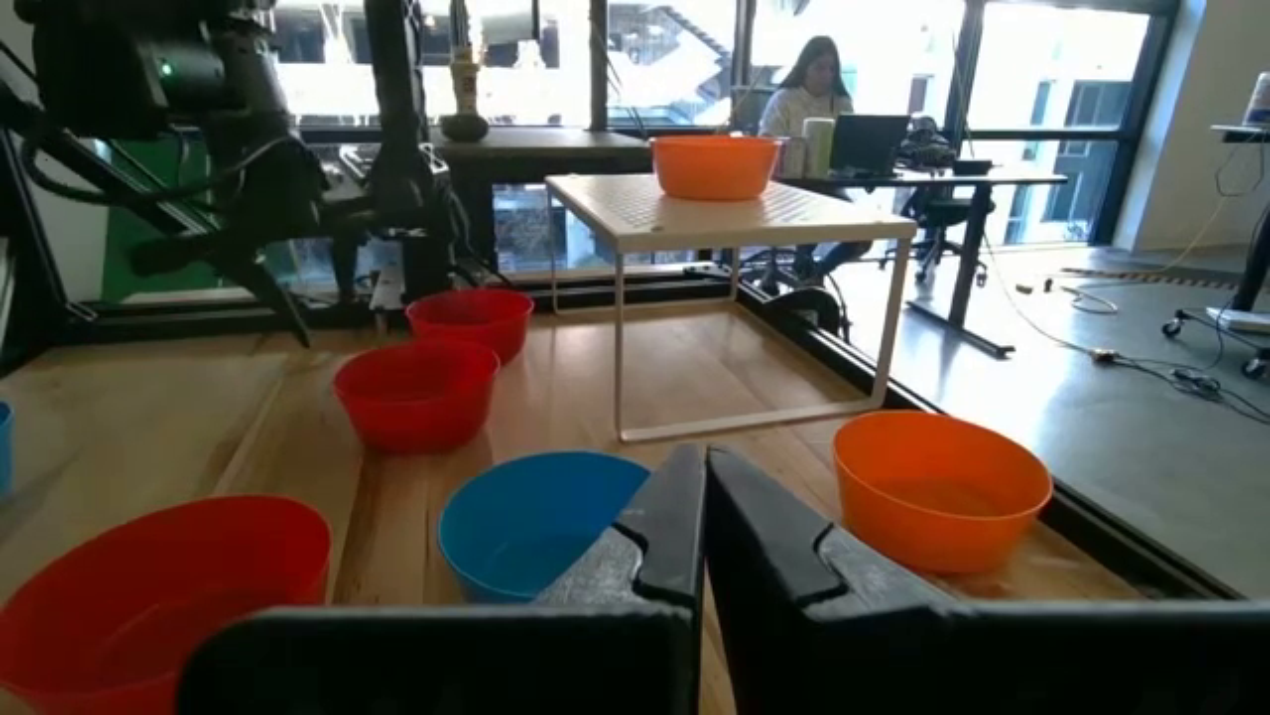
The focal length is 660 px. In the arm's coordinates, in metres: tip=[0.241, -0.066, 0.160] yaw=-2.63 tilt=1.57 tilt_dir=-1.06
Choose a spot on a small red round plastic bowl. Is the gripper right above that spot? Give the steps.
Small red round plastic bowl: at (403, 414)
Where the gripper would land: below the image
Gap right in the image: about -0.174 m
Gap up in the image: about 0.304 m
Image right, in the arm's axes = (cos(yaw), sin(yaw)) = (cos(-2.63), sin(-2.63)) = (-0.872, -0.490)
Image up, in the arm's axes = (-sin(yaw), cos(yaw)) = (0.490, -0.872)
Move = gap right * image right + gap up * image up = -0.174 * (-0.872, -0.490) + 0.304 * (0.490, -0.872) = (0.301, -0.180) m
Target = tip + move = (0.241, -0.066) + (0.301, -0.180) = (0.542, -0.246) m
Distance to move = sqrt(0.301^2 + (-0.180)^2) = 0.351 m
Lined up (within 0.02 m)? 0.351 >= 0.02, so no
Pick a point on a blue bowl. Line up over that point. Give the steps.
Blue bowl: at (530, 513)
Where the gripper would land: below the image
Gap right in the image: about -0.077 m
Gap up in the image: about 0.224 m
Image right, in the arm's axes = (cos(yaw), sin(yaw)) = (cos(-2.63), sin(-2.63)) = (-0.872, -0.490)
Image up, in the arm's axes = (-sin(yaw), cos(yaw)) = (0.490, -0.872)
Move = gap right * image right + gap up * image up = -0.077 * (-0.872, -0.490) + 0.224 * (0.490, -0.872) = (0.177, -0.158) m
Target = tip + move = (0.241, -0.066) + (0.177, -0.158) = (0.418, -0.224) m
Distance to move = sqrt(0.177^2 + (-0.158)^2) = 0.237 m
Already lined up (within 0.02 m)? 0.237 >= 0.02, so no
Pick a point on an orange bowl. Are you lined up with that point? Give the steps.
Orange bowl: at (945, 489)
Where the gripper would land: below the image
Gap right in the image: about 0.178 m
Gap up in the image: about 0.267 m
Image right, in the arm's axes = (cos(yaw), sin(yaw)) = (cos(-2.63), sin(-2.63)) = (-0.872, -0.490)
Image up, in the arm's axes = (-sin(yaw), cos(yaw)) = (0.490, -0.872)
Move = gap right * image right + gap up * image up = 0.178 * (-0.872, -0.490) + 0.267 * (0.490, -0.872) = (-0.024, -0.320) m
Target = tip + move = (0.241, -0.066) + (-0.024, -0.320) = (0.217, -0.386) m
Distance to move = sqrt((-0.024)^2 + (-0.320)^2) = 0.321 m
Lined up (within 0.02 m)? 0.321 >= 0.02, so no
